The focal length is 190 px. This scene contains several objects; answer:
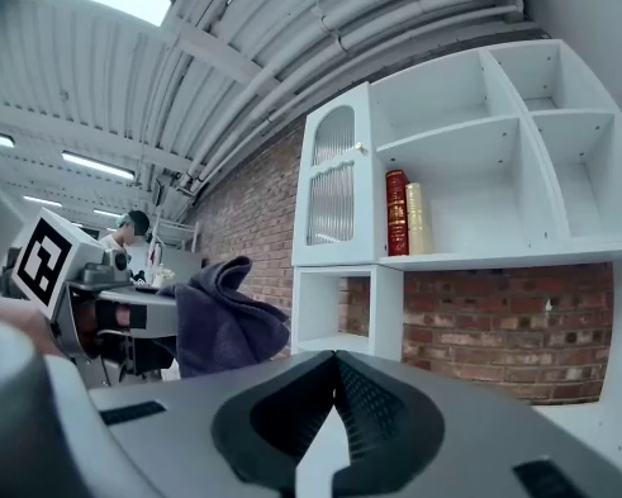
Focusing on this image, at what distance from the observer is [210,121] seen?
6.387ft

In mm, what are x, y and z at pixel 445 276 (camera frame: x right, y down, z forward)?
(459, 94, 555)

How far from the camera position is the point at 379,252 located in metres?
0.45

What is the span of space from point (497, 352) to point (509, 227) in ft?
1.32

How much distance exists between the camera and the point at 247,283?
1.49m

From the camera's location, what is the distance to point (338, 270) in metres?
0.52

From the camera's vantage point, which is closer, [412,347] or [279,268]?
[412,347]

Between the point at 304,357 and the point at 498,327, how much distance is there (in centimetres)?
68.7

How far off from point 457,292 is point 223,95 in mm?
2454

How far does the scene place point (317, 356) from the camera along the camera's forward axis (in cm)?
9.8

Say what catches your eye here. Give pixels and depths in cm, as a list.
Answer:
- cloth (226,317): 15.5 cm

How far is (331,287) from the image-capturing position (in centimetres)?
73.4

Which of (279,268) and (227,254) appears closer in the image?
(279,268)

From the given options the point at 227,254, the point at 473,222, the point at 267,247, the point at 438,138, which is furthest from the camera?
the point at 227,254

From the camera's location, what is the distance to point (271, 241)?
4.395ft

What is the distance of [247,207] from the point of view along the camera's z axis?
1721mm

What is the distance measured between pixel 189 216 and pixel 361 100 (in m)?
4.22

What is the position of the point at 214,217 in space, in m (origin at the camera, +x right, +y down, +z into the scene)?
(-1.249, -0.412, 2.395)
